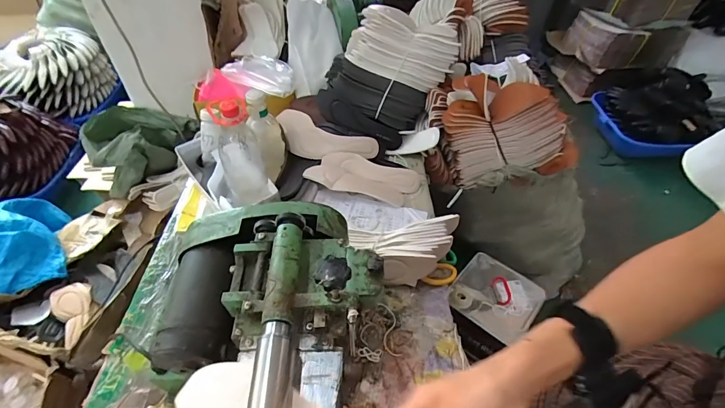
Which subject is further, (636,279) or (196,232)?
(196,232)

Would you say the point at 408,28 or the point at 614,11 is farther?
the point at 614,11

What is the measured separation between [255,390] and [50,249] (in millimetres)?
1134

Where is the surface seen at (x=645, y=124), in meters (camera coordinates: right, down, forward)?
(1.342, -0.379, 1.794)

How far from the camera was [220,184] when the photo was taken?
81.6cm

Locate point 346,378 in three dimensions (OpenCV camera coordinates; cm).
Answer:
(-1.8, 19.7, 42.6)

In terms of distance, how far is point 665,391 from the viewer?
36.6cm

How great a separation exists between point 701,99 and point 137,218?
2602 millimetres

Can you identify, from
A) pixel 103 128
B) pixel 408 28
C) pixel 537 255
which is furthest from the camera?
pixel 537 255

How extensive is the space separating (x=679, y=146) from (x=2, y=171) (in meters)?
3.012

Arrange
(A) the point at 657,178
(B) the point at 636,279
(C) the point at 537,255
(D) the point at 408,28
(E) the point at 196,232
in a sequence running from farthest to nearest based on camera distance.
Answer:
(A) the point at 657,178 → (C) the point at 537,255 → (D) the point at 408,28 → (E) the point at 196,232 → (B) the point at 636,279

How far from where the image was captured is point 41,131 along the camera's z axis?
1654 millimetres

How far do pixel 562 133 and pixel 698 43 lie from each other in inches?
71.77

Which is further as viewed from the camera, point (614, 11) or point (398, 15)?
point (614, 11)

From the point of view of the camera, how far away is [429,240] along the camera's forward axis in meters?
0.706

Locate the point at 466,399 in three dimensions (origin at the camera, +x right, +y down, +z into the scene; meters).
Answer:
(0.082, 0.155, 0.298)

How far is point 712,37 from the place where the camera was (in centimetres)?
199.6

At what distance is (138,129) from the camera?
3.941ft

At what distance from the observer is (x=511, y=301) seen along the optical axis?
108.3cm

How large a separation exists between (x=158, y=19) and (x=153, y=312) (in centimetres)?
78.5

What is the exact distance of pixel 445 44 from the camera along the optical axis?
2.990 ft

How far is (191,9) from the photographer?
3.386 feet

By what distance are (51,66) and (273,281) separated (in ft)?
6.746
